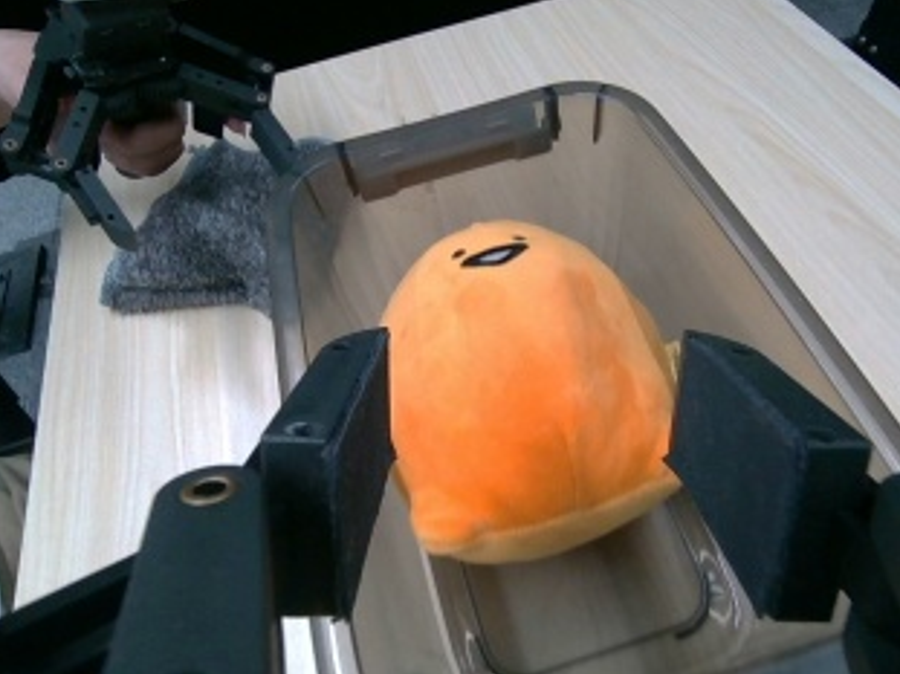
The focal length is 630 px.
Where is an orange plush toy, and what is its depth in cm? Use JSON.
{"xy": [533, 380], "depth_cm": 21.7}
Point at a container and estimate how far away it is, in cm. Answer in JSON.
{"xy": [562, 157], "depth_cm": 29.4}
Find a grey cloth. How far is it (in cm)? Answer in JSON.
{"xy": [198, 264], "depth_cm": 37.6}
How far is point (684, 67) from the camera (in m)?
0.486
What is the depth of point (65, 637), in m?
0.063
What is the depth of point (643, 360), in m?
0.236
